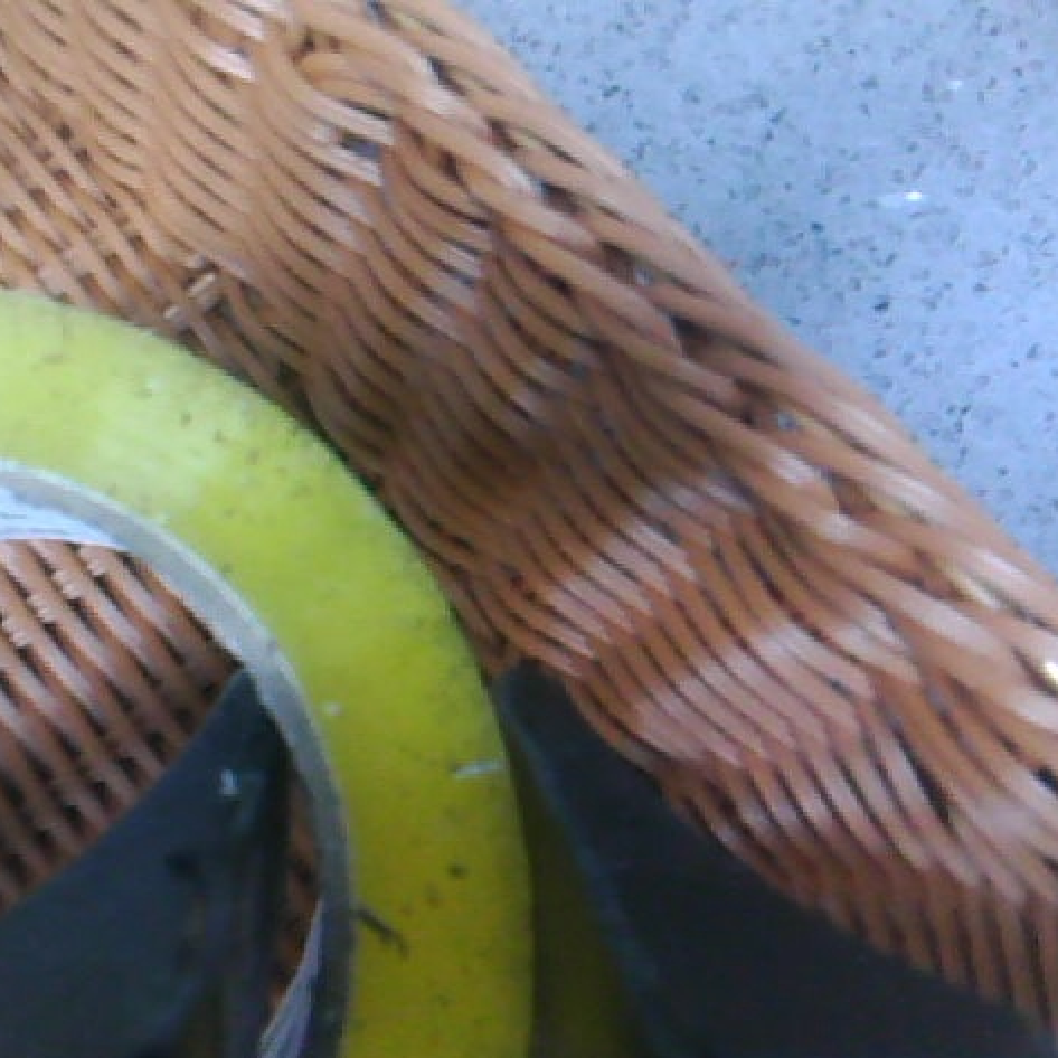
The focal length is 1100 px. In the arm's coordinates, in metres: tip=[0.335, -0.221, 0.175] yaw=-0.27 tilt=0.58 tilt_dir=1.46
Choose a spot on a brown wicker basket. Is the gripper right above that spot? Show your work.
Brown wicker basket: pixel (327, 191)
Going straight down, the gripper lands at: (382, 805)
Gap right in the picture ~ -0.010 m
Gap up in the picture ~ 0.078 m
Picture right, in the arm's axes = (cos(yaw), sin(yaw)) = (cos(-0.27), sin(-0.27)) = (0.964, -0.267)
Picture up, in the arm's axes = (-sin(yaw), cos(yaw)) = (0.267, 0.964)
Move = gap right * picture right + gap up * picture up = -0.010 * (0.964, -0.267) + 0.078 * (0.267, 0.964) = (0.011, 0.078) m
Goal = tip + move = (0.335, -0.221) + (0.011, 0.078) = (0.346, -0.143) m
Length of the move = sqrt(0.011**2 + 0.078**2) = 0.079 m
Lined up (within 0.02 m)? 0.079 >= 0.02, so no
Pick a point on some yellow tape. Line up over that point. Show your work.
Yellow tape: pixel (19, 379)
Going straight down, the gripper lands at: (382, 805)
Gap right in the picture ~ -0.030 m
Gap up in the picture ~ 0.035 m
Picture right, in the arm's axes = (cos(yaw), sin(yaw)) = (cos(-0.27), sin(-0.27)) = (0.964, -0.267)
Picture up, in the arm's axes = (-sin(yaw), cos(yaw)) = (0.267, 0.964)
Move = gap right * picture right + gap up * picture up = -0.030 * (0.964, -0.267) + 0.035 * (0.267, 0.964) = (-0.020, 0.042) m
Goal = tip + move = (0.335, -0.221) + (-0.020, 0.042) = (0.315, -0.179) m
Length of the move = sqrt((-0.020)**2 + 0.042**2) = 0.047 m
Lined up already (within 0.02 m)? 0.047 >= 0.02, so no
